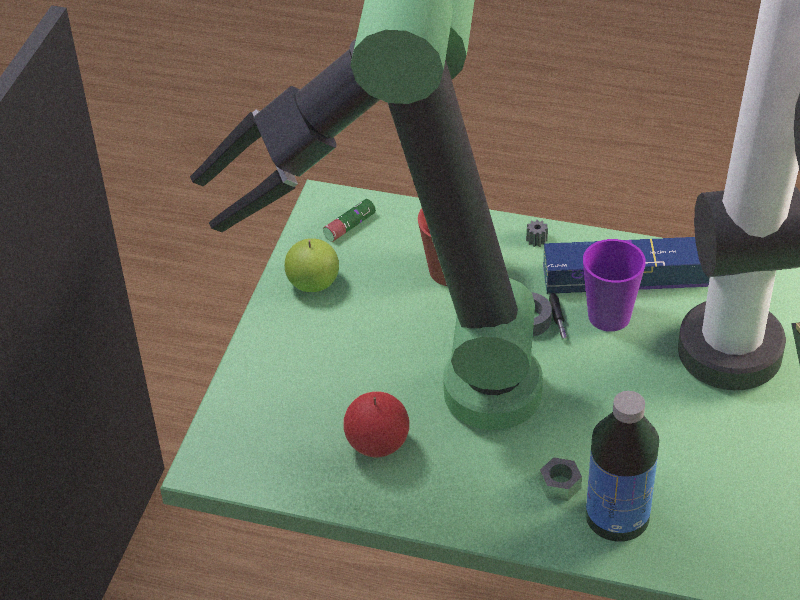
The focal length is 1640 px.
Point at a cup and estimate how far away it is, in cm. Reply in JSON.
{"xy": [612, 282], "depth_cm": 180.1}
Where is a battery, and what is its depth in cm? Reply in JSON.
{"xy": [349, 220], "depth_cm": 198.9}
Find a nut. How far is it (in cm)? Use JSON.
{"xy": [560, 487], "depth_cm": 169.2}
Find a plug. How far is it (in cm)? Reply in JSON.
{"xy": [557, 314], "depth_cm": 187.7}
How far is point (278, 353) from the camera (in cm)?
186.4
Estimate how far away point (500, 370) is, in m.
1.714
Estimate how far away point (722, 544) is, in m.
1.661
